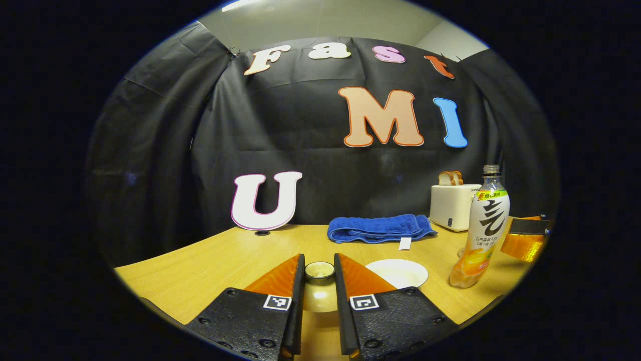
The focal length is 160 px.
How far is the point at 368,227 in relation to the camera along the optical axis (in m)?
0.45

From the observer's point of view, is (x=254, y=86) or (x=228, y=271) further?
(x=254, y=86)

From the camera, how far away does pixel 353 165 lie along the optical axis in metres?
0.61

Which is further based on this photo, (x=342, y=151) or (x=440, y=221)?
(x=342, y=151)

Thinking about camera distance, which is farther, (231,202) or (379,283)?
(231,202)

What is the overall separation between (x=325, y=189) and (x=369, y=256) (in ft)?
1.23

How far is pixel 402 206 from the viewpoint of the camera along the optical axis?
576 mm

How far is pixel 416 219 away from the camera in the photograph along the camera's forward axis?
0.46m

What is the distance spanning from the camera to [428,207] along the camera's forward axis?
0.56 metres

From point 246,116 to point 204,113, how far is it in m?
0.23

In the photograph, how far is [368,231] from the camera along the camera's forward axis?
41.8 centimetres

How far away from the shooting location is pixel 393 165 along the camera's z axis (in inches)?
22.75

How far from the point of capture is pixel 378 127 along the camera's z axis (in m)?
0.57

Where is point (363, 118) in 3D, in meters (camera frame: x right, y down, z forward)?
(0.173, -0.291, 0.579)

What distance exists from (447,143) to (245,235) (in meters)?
0.88

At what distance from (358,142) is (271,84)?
21.83 inches

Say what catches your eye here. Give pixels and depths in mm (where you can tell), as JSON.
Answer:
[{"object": "uncovered teacup", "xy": [320, 272], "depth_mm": 116}, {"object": "water bottle", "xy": [481, 228]}, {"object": "wooden table", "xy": [210, 261], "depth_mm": 232}, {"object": "folded blue towel", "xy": [378, 228], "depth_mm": 434}, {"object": "tan teacup lid", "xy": [318, 295]}, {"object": "white toaster", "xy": [451, 205], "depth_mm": 360}]

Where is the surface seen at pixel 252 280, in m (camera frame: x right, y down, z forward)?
(-0.109, 0.181, 0.197)
